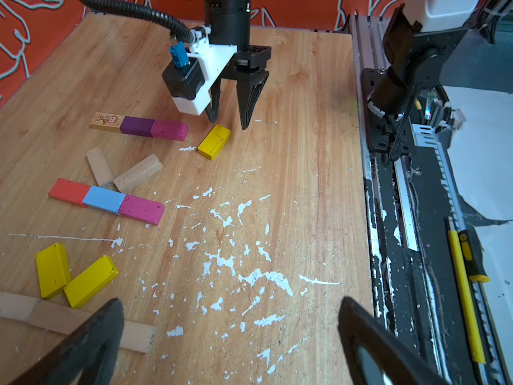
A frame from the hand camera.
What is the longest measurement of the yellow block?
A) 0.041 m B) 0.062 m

B

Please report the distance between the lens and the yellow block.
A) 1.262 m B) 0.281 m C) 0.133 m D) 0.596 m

B

